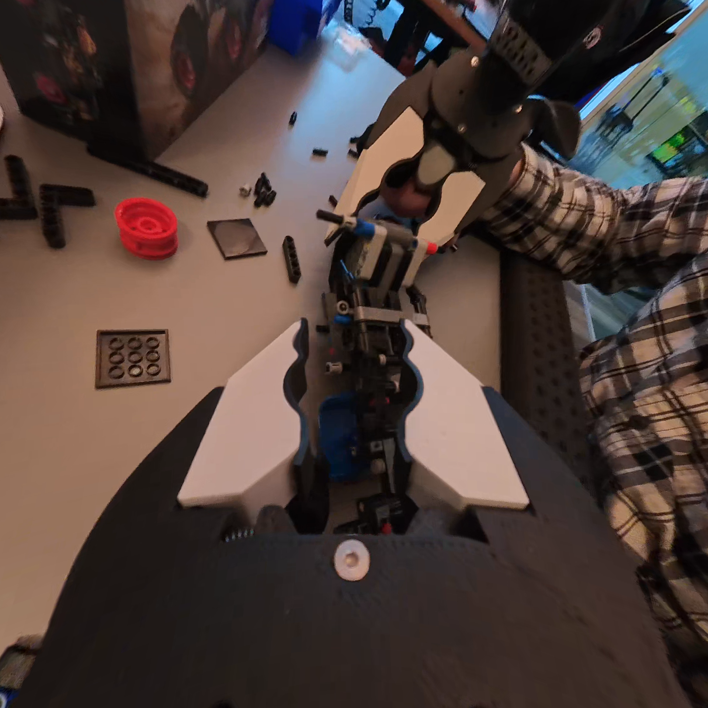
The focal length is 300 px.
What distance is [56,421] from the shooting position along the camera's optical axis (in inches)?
5.44

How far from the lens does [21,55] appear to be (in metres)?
0.162

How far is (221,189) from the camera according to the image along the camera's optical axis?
0.767ft

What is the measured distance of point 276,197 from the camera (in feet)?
0.843

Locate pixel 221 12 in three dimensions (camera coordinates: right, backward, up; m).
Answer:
(-0.099, -0.221, 0.254)

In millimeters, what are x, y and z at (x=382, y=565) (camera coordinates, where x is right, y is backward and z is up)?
(5, -49, -35)

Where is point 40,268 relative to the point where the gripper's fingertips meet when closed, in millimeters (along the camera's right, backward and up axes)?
(-169, -8, 31)

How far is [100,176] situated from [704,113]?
16.487 feet

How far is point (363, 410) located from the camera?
0.154m

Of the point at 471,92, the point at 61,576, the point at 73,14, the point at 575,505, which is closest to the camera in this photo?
the point at 575,505

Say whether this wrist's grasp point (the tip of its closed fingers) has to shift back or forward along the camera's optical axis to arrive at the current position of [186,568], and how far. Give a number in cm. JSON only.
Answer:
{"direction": "back", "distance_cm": 10.3}

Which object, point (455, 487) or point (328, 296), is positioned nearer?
point (455, 487)

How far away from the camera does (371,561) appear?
0.162 ft

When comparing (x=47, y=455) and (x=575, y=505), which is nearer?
(x=575, y=505)

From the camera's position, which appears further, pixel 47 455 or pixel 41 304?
pixel 41 304

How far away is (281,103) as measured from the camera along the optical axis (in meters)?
0.314

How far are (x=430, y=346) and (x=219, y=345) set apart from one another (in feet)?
0.440

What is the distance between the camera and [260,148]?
0.893 ft

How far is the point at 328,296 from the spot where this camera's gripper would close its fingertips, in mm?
42

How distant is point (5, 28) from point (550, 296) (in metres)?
0.478

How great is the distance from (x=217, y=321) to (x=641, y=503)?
0.343 m

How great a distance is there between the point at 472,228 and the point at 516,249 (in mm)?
60

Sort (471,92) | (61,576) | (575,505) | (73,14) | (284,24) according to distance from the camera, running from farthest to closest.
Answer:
1. (284,24)
2. (471,92)
3. (73,14)
4. (61,576)
5. (575,505)

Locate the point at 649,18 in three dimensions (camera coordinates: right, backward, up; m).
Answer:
(1.220, -1.226, 1.386)

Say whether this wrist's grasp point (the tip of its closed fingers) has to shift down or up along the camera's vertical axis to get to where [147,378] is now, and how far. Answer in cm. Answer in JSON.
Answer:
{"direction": "down", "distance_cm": 2.9}

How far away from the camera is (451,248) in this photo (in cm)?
33.7

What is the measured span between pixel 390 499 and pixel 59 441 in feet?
0.507
